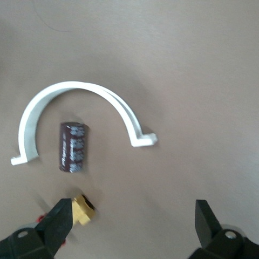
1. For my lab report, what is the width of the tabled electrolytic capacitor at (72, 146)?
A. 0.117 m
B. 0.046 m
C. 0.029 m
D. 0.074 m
C. 0.029 m
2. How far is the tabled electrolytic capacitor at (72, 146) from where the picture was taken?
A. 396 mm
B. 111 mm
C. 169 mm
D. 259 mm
D. 259 mm
